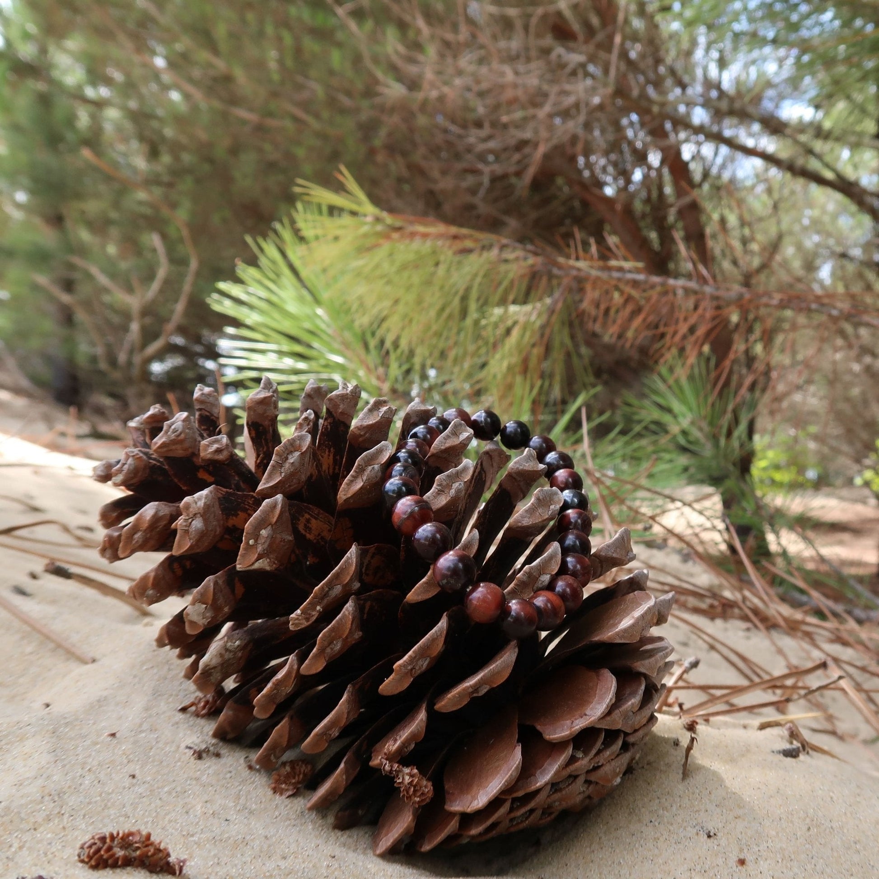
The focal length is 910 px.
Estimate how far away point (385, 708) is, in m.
0.22
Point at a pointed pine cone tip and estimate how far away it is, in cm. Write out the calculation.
Pixel: (329, 591)
Edge pixels: (292, 630), (359, 548)
Span in the image = sqrt((359 - 292)^2 + (630 - 548)^2) = 106 px
Real span ≈ 2.3 cm
Distance from the camera = focal length * real span / span in the image = 910 * 2.3 / 106 = 19.7 cm
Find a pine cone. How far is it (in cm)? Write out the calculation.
Pixel: (395, 611)
Edge pixels: (127, 453), (636, 747)
Span in the image = sqrt((636 - 127)^2 + (747 - 453)^2) = 588 px
Real span ≈ 13.8 cm
Distance from the camera = focal length * real span / span in the image = 910 * 13.8 / 588 = 21.4 cm
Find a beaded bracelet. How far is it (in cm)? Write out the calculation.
Pixel: (458, 560)
Edge pixels: (409, 433), (570, 613)
Span in the image = sqrt((570 - 409)^2 + (613 - 433)^2) = 241 px
Real span ≈ 5.6 cm
Distance from the camera = focal length * real span / span in the image = 910 * 5.6 / 241 = 21.1 cm
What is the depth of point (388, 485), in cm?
21.2
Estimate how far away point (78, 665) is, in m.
0.24
